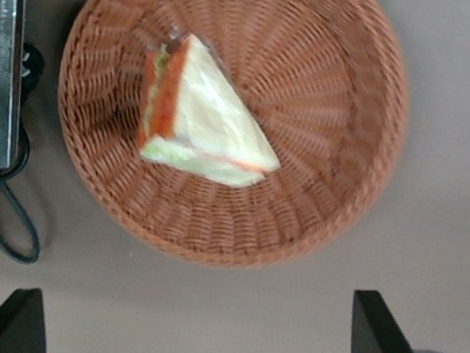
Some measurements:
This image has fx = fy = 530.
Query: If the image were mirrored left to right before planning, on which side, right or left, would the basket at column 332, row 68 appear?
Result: left
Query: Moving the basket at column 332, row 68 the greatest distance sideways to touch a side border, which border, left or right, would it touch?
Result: left
